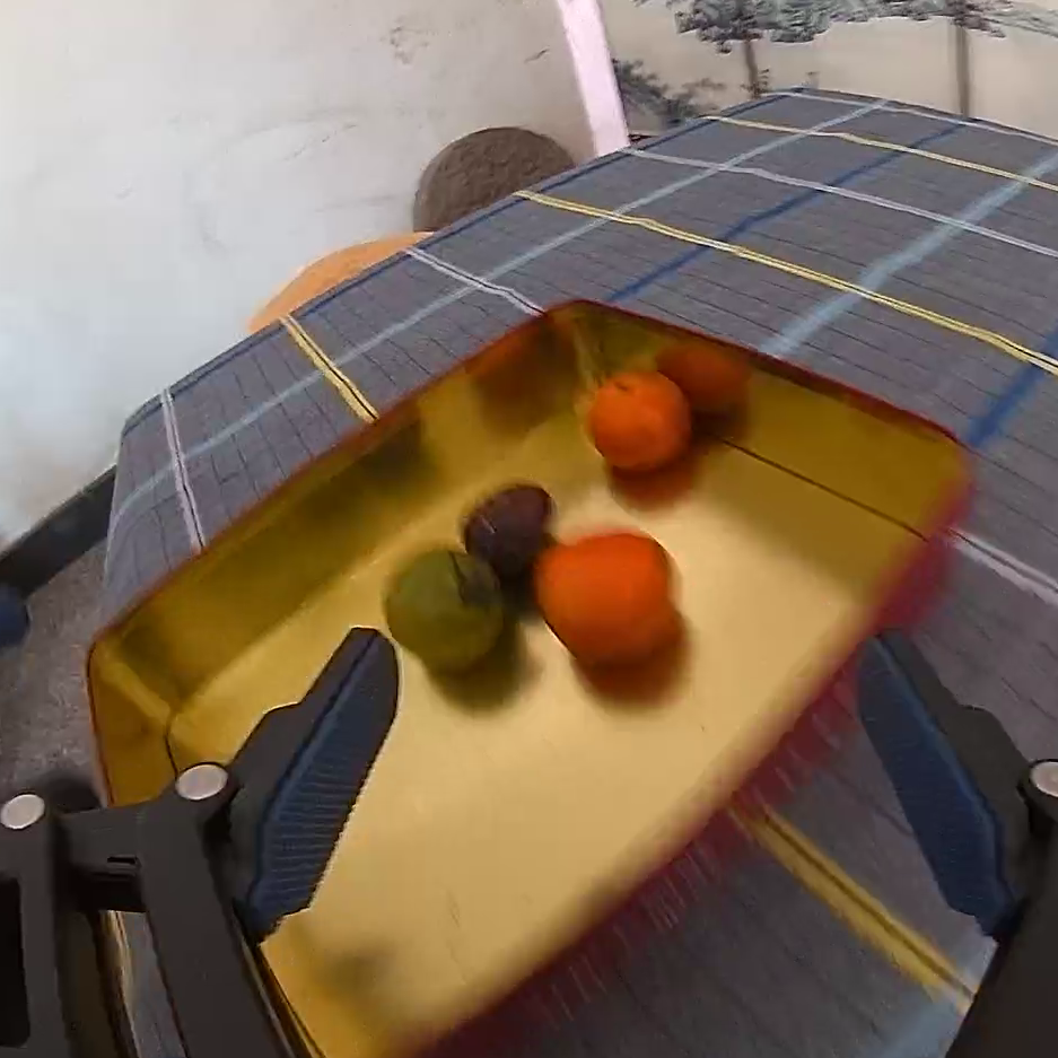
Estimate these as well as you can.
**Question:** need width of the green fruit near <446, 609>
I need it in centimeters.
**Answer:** 3.6 centimeters

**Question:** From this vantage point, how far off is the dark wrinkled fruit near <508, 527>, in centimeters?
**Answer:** 21.7 centimeters

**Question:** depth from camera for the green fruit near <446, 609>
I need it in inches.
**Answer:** 7.6 inches

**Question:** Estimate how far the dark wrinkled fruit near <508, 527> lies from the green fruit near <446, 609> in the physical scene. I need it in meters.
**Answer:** 0.035 meters

